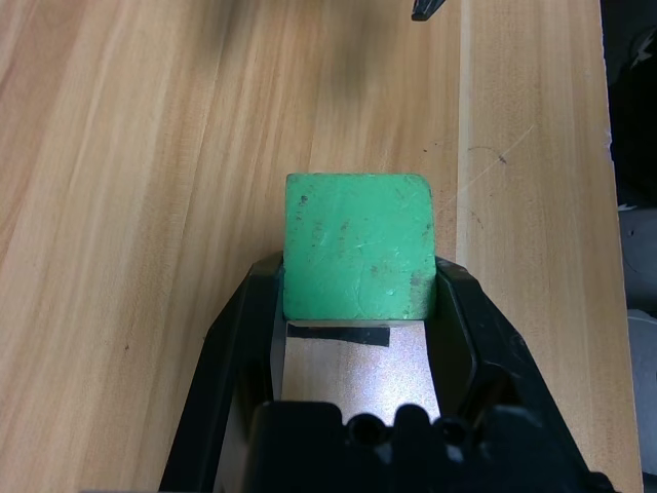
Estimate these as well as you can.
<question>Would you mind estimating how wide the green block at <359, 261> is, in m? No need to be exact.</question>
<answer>Around 0.04 m across.</answer>
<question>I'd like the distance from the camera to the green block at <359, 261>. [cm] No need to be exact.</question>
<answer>The depth is 11 cm.</answer>
